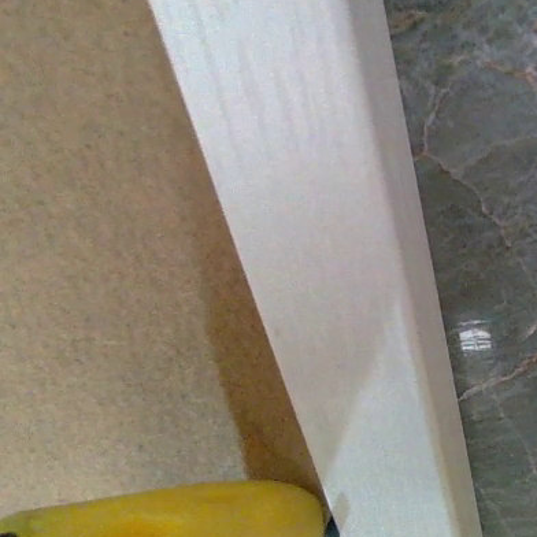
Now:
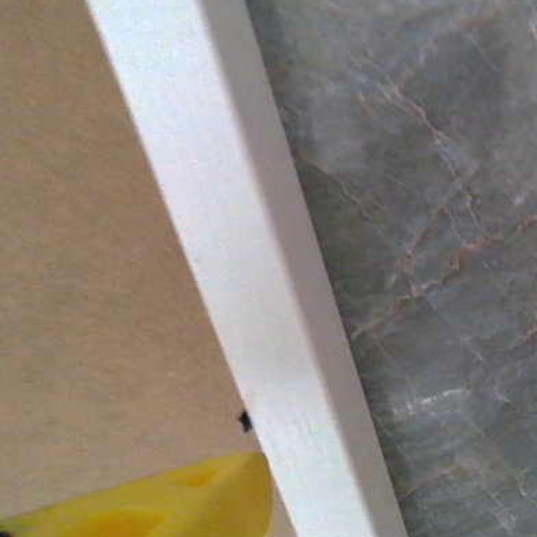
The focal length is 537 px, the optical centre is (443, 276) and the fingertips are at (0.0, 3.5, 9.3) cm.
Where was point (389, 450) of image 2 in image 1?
[490, 523]
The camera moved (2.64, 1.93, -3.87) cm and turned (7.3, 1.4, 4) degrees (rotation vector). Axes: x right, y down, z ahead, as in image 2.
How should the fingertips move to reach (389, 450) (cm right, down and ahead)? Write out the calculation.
In image 1: (490, 523)
Lens distortion: small
Corrected for the turn = (490, 523) rotated by (-7.3, -1.4, -4) degrees = (500, 607)
Parallax in y = 607 − 450 = 157 px
Pixels from centre = 607 − 276 = 331 px
Depth = (focal length × move down − pixels from centre × move ahead) / parallax = (537 × 1.93 − 331 × (-3.87)) / 157 = (1036.41 − (-1280.97)) / 157 = 2317.38 / 157 = 14.8 cm
Right of the camera = (x − centre x) × depth / focal length = (389 − 443) × 14.8 / 537 = -1.5 cm
Down from the camera = (y − centre y) × depth / focal length = (450 − 276) × 14.8 / 537 = 4.8 cm
From the fingertips = (right, down, depth) − fingertips = (-1.5, 4.8, 14.8) − (0.0, 3.5, 9.3) = (-1.5, 1.3, 5.5) cm
Is that point where the fingertips would close? no
